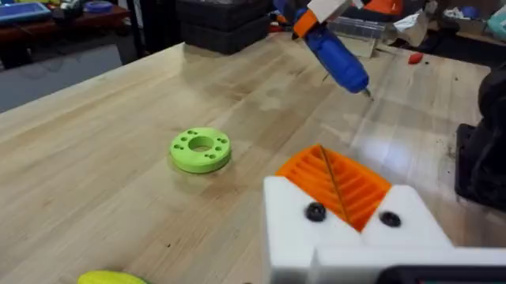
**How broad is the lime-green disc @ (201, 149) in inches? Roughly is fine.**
3 in

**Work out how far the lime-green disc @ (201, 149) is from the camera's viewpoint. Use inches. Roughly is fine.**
18 in

